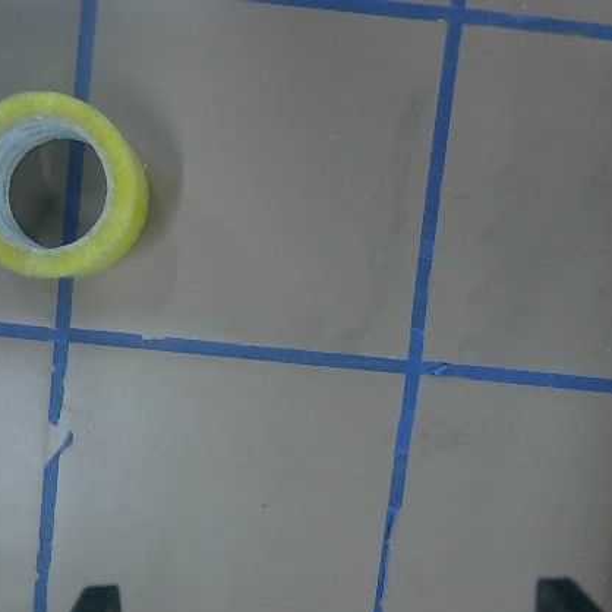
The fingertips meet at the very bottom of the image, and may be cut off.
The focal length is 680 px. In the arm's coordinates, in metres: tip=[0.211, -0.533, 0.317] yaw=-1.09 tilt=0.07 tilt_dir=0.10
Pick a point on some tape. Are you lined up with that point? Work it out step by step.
Tape: pixel (25, 120)
Spot straight below the gripper: (282, 419)
Error right in the picture ≈ -0.155 m
Error up in the picture ≈ 0.195 m
Picture right, in the arm's axes = (cos(yaw), sin(yaw)) = (cos(-1.09), sin(-1.09)) = (0.462, -0.887)
Picture up, in the arm's axes = (-sin(yaw), cos(yaw)) = (0.887, 0.462)
Move = error right * picture right + error up * picture up = -0.155 * (0.462, -0.887) + 0.195 * (0.887, 0.462) = (0.101, 0.228) m
Target = tip + move = (0.211, -0.533) + (0.101, 0.228) = (0.312, -0.305) m
Distance to move = sqrt(0.101^2 + 0.228^2) = 0.249 m
Lined up (within 0.02 m)? 0.249 >= 0.02, so no
